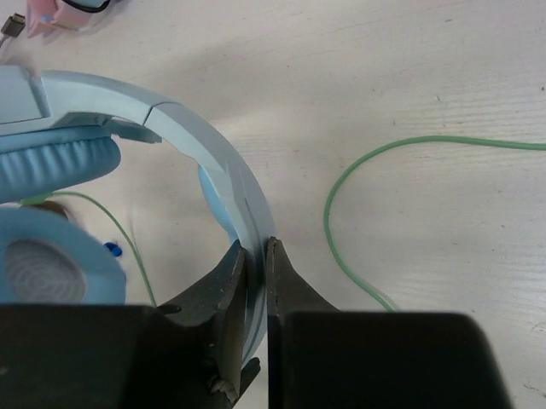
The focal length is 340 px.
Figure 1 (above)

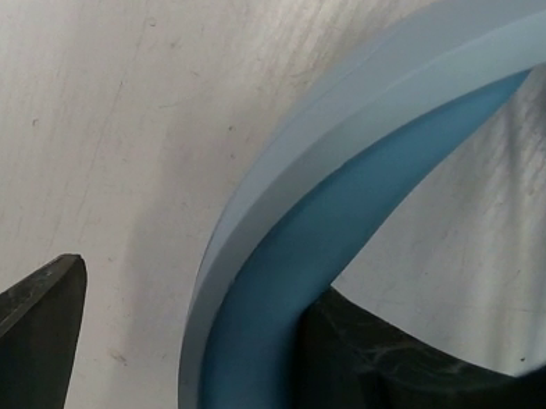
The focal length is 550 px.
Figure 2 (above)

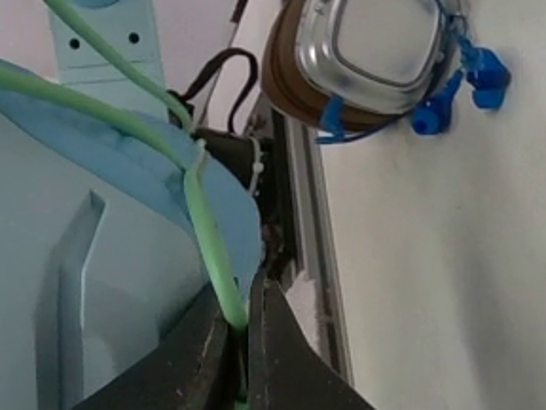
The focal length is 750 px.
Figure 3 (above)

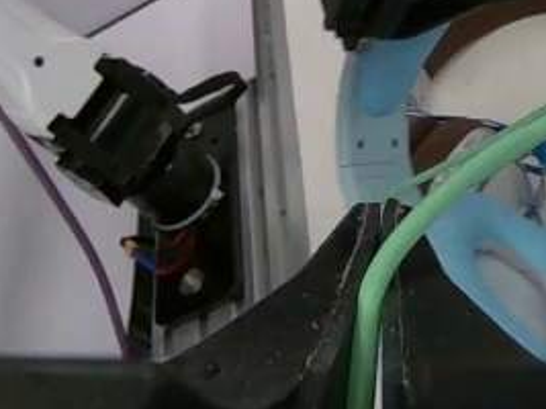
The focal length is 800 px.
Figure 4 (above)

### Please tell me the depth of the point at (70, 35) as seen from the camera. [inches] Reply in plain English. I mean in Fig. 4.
Maybe 20.7 inches.

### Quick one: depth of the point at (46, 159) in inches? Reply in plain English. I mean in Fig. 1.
About 4.3 inches.

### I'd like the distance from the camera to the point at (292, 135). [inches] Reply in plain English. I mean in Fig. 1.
About 10.7 inches.

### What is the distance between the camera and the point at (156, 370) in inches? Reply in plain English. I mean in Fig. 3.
That's 3.7 inches.

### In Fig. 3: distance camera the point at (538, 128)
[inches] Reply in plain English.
Approximately 10.7 inches.

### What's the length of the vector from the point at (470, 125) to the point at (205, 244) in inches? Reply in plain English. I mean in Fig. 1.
It comes to 9.7 inches.

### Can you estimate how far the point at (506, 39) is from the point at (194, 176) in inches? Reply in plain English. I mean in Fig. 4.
Straight line: 9.7 inches.

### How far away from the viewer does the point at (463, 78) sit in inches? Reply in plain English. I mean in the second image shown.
Roughly 2.8 inches.

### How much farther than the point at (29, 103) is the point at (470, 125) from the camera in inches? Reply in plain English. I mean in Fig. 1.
Approximately 4.1 inches.

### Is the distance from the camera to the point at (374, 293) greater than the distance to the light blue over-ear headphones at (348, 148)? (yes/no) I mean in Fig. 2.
yes

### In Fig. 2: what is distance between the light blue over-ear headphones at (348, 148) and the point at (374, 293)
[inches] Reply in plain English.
4.4 inches or so.

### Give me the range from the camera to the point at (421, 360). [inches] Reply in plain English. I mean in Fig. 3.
Depth: 12.5 inches.

